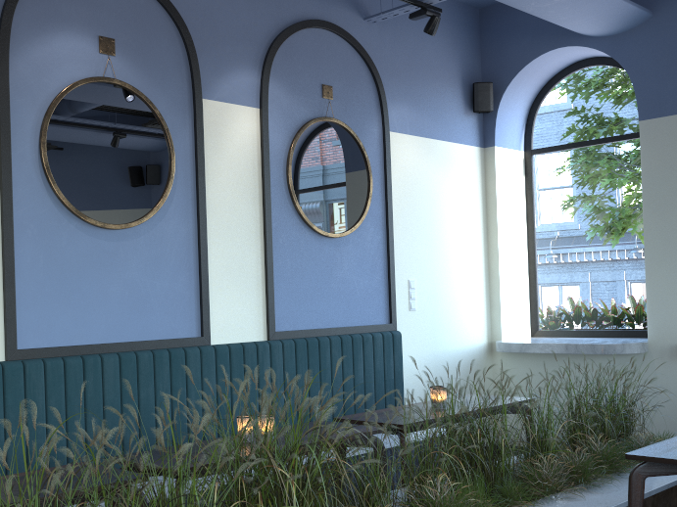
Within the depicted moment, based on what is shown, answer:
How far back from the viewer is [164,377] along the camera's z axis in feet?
16.4

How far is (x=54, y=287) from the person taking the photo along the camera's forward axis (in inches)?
182

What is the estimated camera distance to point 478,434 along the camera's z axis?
377cm

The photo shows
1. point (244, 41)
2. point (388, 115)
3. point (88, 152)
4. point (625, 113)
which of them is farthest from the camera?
point (625, 113)

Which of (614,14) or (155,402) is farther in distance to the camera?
(614,14)

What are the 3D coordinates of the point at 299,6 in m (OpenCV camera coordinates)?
(-0.27, -1.71, 6.09)

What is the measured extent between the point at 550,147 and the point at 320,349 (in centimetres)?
312

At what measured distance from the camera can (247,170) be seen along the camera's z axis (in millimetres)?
5651

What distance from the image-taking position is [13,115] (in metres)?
4.52

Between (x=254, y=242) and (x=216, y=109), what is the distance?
88 centimetres

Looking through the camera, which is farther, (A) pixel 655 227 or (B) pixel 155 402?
(A) pixel 655 227

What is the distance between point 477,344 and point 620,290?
1265 millimetres

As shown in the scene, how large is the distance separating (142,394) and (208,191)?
1.33m

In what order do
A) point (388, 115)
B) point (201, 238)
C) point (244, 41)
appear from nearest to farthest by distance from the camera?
1. point (201, 238)
2. point (244, 41)
3. point (388, 115)

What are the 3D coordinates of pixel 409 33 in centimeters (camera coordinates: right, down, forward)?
(56, -174, 696)

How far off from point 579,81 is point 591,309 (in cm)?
197

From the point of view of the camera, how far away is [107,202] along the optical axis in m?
4.87

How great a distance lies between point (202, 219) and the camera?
5329 mm

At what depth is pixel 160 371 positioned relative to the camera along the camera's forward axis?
16.3ft

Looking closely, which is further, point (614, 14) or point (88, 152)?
point (614, 14)

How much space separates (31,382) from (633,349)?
4.31 metres

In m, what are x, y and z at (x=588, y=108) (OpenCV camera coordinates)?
(2.14, -1.24, 7.51)

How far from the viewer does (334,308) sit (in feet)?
20.2
